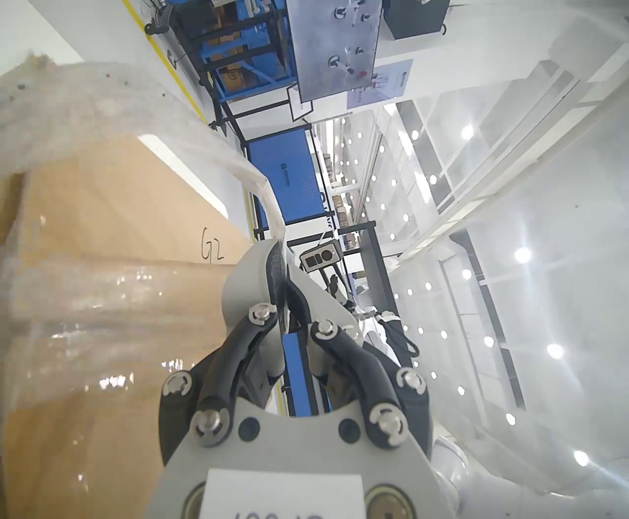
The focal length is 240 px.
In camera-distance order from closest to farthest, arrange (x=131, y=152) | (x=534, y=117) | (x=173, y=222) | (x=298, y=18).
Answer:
1. (x=131, y=152)
2. (x=173, y=222)
3. (x=298, y=18)
4. (x=534, y=117)

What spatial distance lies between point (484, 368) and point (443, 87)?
504.9 cm

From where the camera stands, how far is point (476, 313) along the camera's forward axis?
456.6 cm

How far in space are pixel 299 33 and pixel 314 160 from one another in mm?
1596

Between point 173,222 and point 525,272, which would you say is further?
point 525,272

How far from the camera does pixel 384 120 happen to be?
15.631ft

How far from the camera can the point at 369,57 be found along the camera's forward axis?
2207 millimetres

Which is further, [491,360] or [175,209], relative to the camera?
[491,360]

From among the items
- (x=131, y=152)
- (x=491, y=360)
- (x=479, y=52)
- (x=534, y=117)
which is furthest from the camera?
(x=491, y=360)

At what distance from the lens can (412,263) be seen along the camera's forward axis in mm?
6055

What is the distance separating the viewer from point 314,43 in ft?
6.648

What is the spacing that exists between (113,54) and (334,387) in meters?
2.035

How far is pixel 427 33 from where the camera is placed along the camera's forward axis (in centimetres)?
274.0

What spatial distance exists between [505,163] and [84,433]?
17.639ft

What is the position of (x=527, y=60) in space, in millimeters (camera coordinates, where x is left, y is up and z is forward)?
(-3241, 2907, 2936)

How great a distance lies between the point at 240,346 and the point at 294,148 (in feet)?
12.763

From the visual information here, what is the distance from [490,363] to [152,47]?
655.1 cm

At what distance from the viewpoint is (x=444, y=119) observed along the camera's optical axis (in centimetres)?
422.1

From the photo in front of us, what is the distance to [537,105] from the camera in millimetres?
3263

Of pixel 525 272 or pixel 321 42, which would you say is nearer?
pixel 321 42

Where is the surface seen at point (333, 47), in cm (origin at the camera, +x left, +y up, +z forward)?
(-30.9, 200.5, 208.0)

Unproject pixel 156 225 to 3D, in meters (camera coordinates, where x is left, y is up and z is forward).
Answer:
(0.093, 0.025, 0.149)

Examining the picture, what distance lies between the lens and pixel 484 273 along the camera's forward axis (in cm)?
441.0
